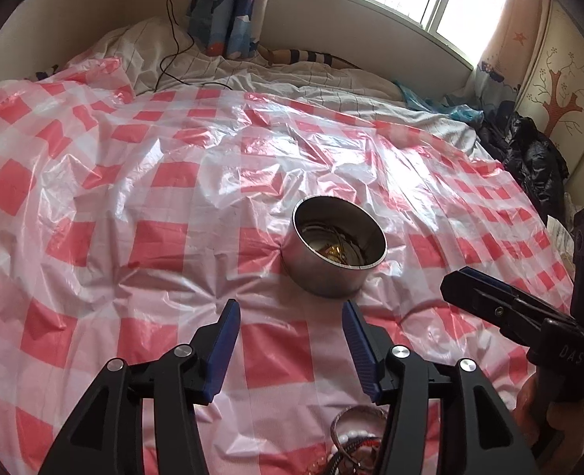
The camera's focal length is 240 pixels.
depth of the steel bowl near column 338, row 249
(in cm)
26.0 centimetres

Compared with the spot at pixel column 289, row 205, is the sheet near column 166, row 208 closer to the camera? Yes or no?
yes

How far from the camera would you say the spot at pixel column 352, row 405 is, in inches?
6.2 inches

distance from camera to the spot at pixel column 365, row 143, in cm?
48.0 centimetres

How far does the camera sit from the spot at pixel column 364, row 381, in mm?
78 millimetres

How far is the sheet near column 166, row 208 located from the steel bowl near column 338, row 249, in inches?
7.6 inches

